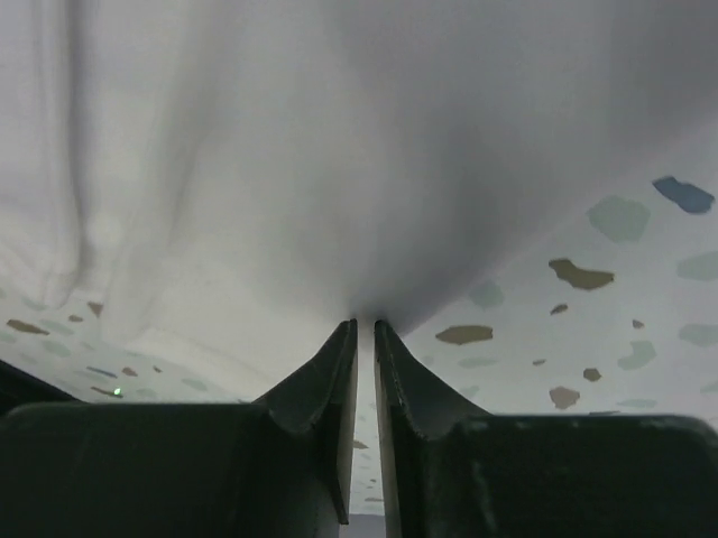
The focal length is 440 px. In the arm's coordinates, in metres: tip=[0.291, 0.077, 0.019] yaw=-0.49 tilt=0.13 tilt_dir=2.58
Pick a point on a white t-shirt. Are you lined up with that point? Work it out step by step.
White t-shirt: pixel (282, 168)
Spot straight below the gripper: (366, 311)
Gap right in the image ≈ -0.023 m
Gap up in the image ≈ 0.056 m
Image right, in the arm's axes = (cos(yaw), sin(yaw)) = (cos(-0.49), sin(-0.49)) = (0.882, -0.471)
Image up, in the arm's axes = (-sin(yaw), cos(yaw)) = (0.471, 0.882)
Move = gap right × image right + gap up × image up = -0.023 × (0.882, -0.471) + 0.056 × (0.471, 0.882) = (0.006, 0.060) m
Goal = tip + move = (0.291, 0.077) + (0.006, 0.060) = (0.297, 0.137) m
Distance to move = √(0.006² + 0.060²) = 0.060 m
Lined up (within 0.02 m)? 0.060 ≥ 0.02, so no
